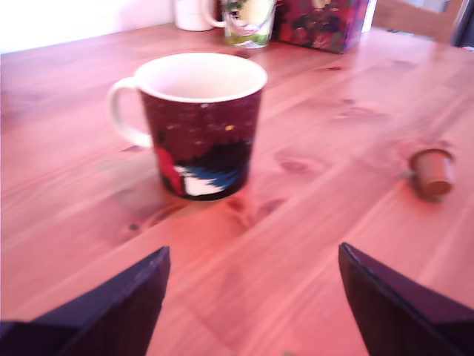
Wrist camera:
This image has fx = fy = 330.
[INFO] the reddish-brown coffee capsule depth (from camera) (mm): 245
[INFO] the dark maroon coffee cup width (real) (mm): 104
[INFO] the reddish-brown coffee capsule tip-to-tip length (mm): 36
